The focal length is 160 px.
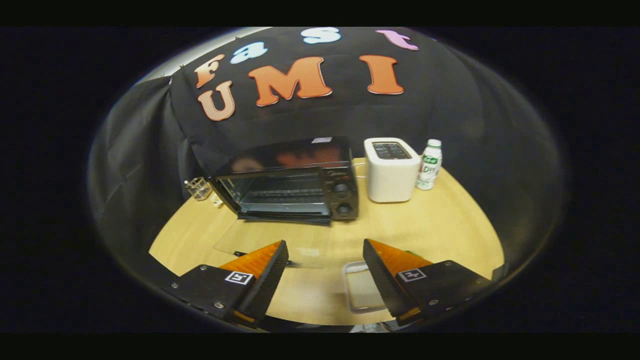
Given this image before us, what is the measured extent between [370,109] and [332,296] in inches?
29.42

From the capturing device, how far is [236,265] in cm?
9.1

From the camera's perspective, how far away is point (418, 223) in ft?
1.14

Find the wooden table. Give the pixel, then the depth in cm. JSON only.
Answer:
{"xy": [440, 225], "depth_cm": 32.3}

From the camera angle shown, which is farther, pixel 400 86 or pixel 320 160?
pixel 400 86

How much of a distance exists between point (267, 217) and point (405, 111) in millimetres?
722

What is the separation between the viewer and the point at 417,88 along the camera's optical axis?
19.27 inches

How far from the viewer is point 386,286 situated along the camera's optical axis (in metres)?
0.08

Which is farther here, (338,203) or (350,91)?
(350,91)

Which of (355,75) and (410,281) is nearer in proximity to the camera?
(410,281)

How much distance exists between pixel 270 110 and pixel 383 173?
2.097 ft

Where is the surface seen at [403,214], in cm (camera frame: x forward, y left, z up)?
(38.4, -20.4, -8.2)

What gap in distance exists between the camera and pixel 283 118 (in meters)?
0.71

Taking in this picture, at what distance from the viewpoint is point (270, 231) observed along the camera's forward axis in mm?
415

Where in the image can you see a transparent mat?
[311,254]

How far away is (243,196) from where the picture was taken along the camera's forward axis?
1.548 ft

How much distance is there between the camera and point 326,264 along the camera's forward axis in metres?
0.30

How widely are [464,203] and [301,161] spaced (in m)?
0.48

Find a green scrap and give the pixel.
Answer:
(414, 253)

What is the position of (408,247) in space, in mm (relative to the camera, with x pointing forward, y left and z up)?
(298, -181, -152)
